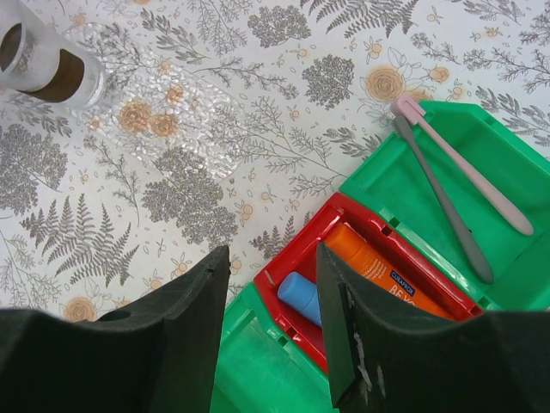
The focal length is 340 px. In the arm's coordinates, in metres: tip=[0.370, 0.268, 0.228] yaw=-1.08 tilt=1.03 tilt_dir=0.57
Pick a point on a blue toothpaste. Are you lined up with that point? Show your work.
Blue toothpaste: pixel (301, 297)
Spot straight below the gripper: (299, 258)
Error right in the image ≈ 0.003 m
Error up in the image ≈ -0.033 m
Image right, in the arm's axes = (cos(yaw), sin(yaw)) = (cos(-1.08), sin(-1.08)) = (0.471, -0.882)
Image up, in the arm's axes = (-sin(yaw), cos(yaw)) = (0.882, 0.471)
Move = error right · image right + error up · image up = 0.003 · (0.471, -0.882) + (-0.033) · (0.882, 0.471) = (-0.028, -0.018) m
New position = tip + move = (0.370, 0.268) + (-0.028, -0.018) = (0.342, 0.250) m
Distance to move = √((-0.028)² + (-0.018)²) = 0.033 m
Lined up (within 0.02 m)? 0.033 ≥ 0.02, so no
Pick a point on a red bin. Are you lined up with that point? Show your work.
Red bin: pixel (284, 258)
Spot straight below the gripper: (299, 258)
Error right in the image ≈ -0.015 m
Error up in the image ≈ 0.000 m
Image right, in the arm's axes = (cos(yaw), sin(yaw)) = (cos(-1.08), sin(-1.08)) = (0.471, -0.882)
Image up, in the arm's axes = (-sin(yaw), cos(yaw)) = (0.882, 0.471)
Move = error right · image right + error up · image up = -0.015 · (0.471, -0.882) + 0.000 · (0.882, 0.471) = (-0.007, 0.013) m
New position = tip + move = (0.370, 0.268) + (-0.007, 0.013) = (0.363, 0.281) m
Distance to move = √((-0.007)² + 0.013²) = 0.015 m
Lined up (within 0.02 m)? 0.015 < 0.02, so yes
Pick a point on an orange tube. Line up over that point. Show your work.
Orange tube: pixel (387, 274)
Spot straight below the gripper: (299, 258)
Error right in the image ≈ 0.077 m
Error up in the image ≈ -0.014 m
Image right, in the arm's axes = (cos(yaw), sin(yaw)) = (cos(-1.08), sin(-1.08)) = (0.471, -0.882)
Image up, in the arm's axes = (-sin(yaw), cos(yaw)) = (0.882, 0.471)
Move = error right · image right + error up · image up = 0.077 · (0.471, -0.882) + (-0.014) · (0.882, 0.471) = (0.024, -0.075) m
New position = tip + move = (0.370, 0.268) + (0.024, -0.075) = (0.394, 0.193) m
Distance to move = √(0.024² + (-0.075)²) = 0.079 m
Lined up before moving (within 0.02 m)? 0.079 ≥ 0.02, so no
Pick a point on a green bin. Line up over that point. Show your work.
Green bin: pixel (516, 172)
Spot straight below the gripper: (299, 258)
Error right in the image ≈ 0.187 m
Error up in the image ≈ 0.071 m
Image right, in the arm's axes = (cos(yaw), sin(yaw)) = (cos(-1.08), sin(-1.08)) = (0.471, -0.882)
Image up, in the arm's axes = (-sin(yaw), cos(yaw)) = (0.882, 0.471)
Move = error right · image right + error up · image up = 0.187 · (0.471, -0.882) + 0.071 · (0.882, 0.471) = (0.151, -0.131) m
New position = tip + move = (0.370, 0.268) + (0.151, -0.131) = (0.521, 0.137) m
Distance to move = √(0.151² + (-0.131)²) = 0.200 m
Lined up before moving (within 0.02 m)? 0.200 ≥ 0.02, so no
